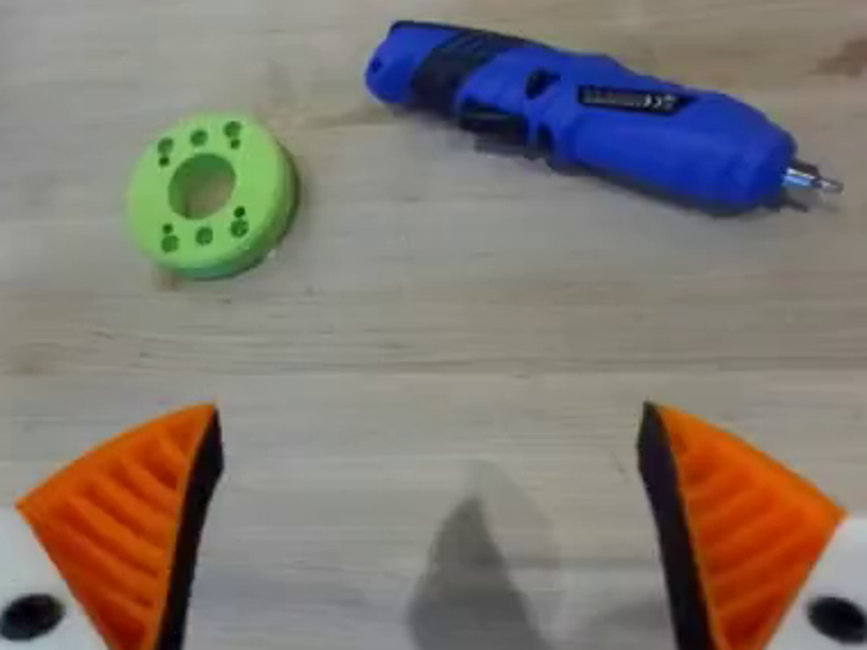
- the blue screwdriver aperture needed (centimetres): 4.7
- closest between the lime-green disc and the blue screwdriver: blue screwdriver
- the lime-green disc width, estimated (centimetres): 8.7
- real length of the blue screwdriver (centimetres): 22.5
